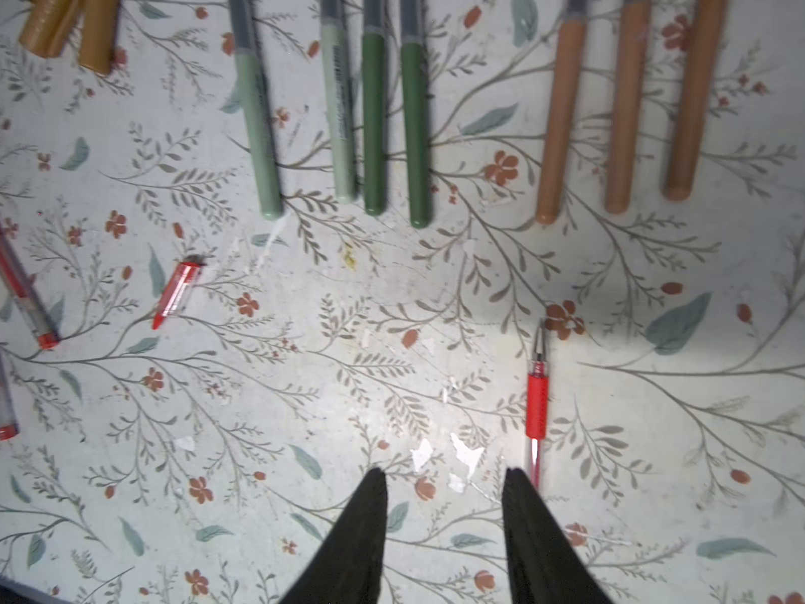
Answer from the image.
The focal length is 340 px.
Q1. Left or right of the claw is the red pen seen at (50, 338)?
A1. Left

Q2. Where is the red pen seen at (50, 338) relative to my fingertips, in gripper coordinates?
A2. Left: 275 millimeters, then down: 39 millimeters, then forward: 129 millimeters

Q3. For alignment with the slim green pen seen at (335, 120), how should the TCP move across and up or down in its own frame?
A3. Left: 60 millimeters, then up: 86 millimeters

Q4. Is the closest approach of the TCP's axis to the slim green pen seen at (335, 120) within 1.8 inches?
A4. No

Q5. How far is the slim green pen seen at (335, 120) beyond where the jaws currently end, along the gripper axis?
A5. 131 millimeters

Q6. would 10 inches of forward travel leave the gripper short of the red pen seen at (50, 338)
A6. No

